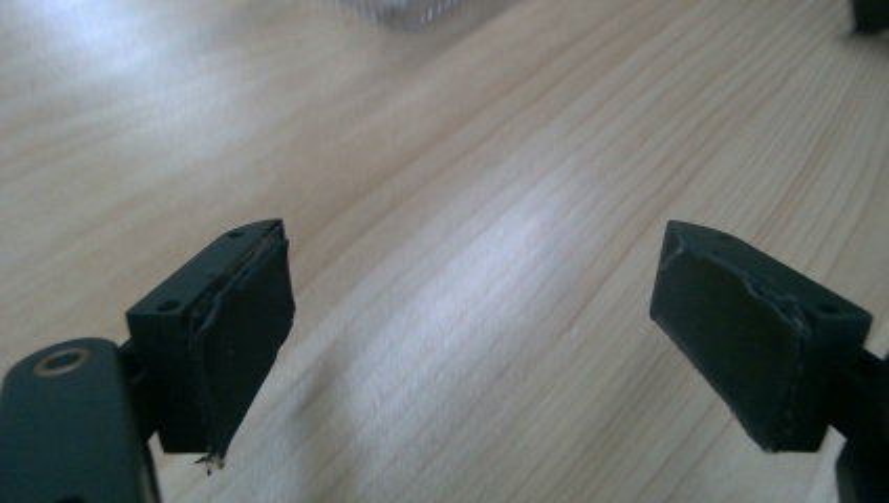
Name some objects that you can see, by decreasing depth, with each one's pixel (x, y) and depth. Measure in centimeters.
1. black object: [785, 351], 7.7 cm
2. black object: [78, 418], 6.2 cm

